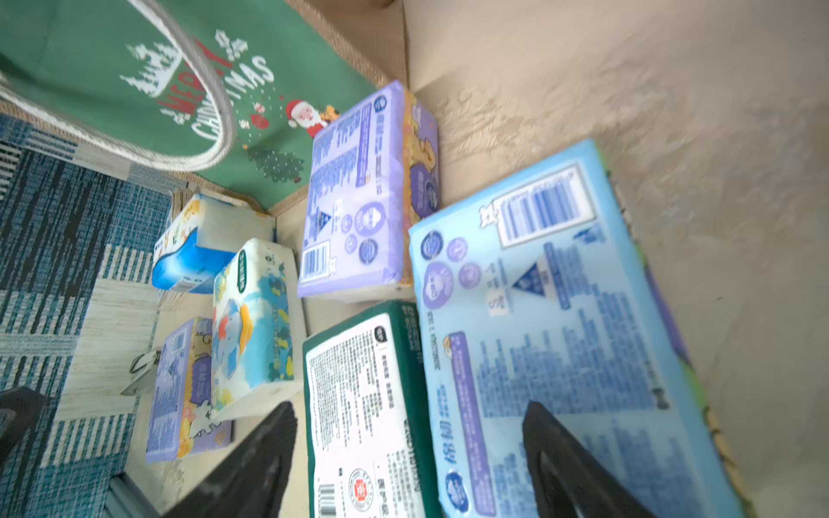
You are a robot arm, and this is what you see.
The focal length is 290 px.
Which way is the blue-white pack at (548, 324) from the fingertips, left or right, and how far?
5.3 centimetres to the right

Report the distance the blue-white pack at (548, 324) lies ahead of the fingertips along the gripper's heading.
approx. 2.8 centimetres

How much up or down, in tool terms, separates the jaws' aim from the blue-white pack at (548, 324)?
1.6 centimetres up

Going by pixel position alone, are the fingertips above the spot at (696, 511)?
yes

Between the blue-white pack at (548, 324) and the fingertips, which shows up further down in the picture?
the fingertips

